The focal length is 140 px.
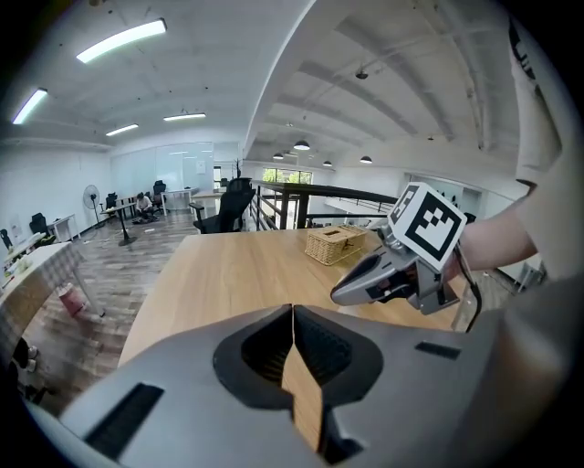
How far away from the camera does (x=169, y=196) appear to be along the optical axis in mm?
4140

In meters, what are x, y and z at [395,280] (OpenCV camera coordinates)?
(0.123, 0.052, 0.134)

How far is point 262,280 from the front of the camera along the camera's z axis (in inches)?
15.98

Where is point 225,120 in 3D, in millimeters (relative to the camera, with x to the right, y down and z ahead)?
(-2307, -4130, 3803)

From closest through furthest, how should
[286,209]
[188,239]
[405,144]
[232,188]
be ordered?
[188,239]
[286,209]
[232,188]
[405,144]

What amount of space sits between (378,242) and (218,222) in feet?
5.354

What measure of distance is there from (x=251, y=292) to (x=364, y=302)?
29.0 centimetres

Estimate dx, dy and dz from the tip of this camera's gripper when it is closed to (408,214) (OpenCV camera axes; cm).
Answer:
(11.5, -7.6, 0.7)

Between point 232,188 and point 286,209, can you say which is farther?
point 232,188

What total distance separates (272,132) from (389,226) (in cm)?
744.3

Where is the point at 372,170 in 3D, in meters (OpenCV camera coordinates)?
(3.882, -3.072, 5.578)

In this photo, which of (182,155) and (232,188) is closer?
(232,188)

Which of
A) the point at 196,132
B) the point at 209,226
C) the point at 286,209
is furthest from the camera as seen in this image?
the point at 196,132

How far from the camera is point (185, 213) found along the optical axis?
417.5cm

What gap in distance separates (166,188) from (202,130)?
8.407 ft

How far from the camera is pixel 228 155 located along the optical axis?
486.8 centimetres

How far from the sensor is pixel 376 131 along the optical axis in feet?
14.418

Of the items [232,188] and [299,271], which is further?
[232,188]

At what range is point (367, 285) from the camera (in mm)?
153

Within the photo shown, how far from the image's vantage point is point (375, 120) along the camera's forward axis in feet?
12.284

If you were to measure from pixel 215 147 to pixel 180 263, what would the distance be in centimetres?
591.1

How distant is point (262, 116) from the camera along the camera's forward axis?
2139 mm

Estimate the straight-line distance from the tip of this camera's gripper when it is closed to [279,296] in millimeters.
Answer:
268

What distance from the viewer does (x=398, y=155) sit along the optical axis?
4598 mm

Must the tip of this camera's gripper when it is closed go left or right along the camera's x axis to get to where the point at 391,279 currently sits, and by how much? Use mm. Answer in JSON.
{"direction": "right", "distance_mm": 109}

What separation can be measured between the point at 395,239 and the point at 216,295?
40.3 centimetres

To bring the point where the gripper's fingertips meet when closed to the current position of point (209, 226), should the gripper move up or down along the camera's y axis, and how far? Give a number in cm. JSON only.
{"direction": "up", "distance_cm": 17.5}
